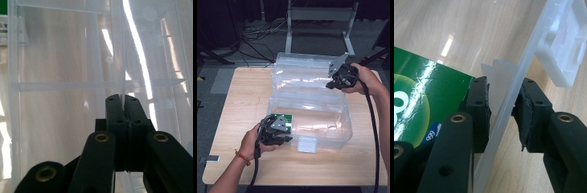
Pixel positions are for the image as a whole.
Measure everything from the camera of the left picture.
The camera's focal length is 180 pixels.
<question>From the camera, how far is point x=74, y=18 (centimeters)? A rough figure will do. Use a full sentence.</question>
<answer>The depth of point x=74, y=18 is 31 cm.</answer>
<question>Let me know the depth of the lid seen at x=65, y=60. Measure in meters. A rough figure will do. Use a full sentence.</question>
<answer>The range from the camera to the lid seen at x=65, y=60 is 0.30 m.</answer>
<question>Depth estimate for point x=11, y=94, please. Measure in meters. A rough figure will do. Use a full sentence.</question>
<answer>The distance between the lens and point x=11, y=94 is 0.27 m.</answer>
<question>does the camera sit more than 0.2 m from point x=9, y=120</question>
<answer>Yes</answer>
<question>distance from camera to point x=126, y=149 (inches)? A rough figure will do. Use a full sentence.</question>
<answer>The range from the camera to point x=126, y=149 is 3 in.</answer>
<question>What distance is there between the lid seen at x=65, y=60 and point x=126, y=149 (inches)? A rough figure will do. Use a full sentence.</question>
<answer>As the crow flies, the lid seen at x=65, y=60 to point x=126, y=149 is 9 in.</answer>
